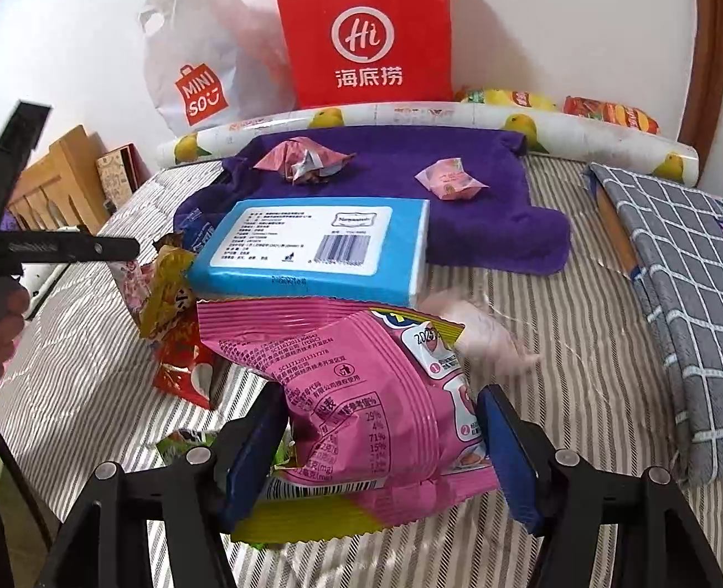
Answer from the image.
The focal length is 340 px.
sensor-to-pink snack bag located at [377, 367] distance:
4 in
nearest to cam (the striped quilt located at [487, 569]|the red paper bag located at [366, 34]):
the striped quilt
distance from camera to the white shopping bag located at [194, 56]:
15 in
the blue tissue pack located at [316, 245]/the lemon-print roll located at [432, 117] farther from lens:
the lemon-print roll
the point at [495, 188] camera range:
12 in
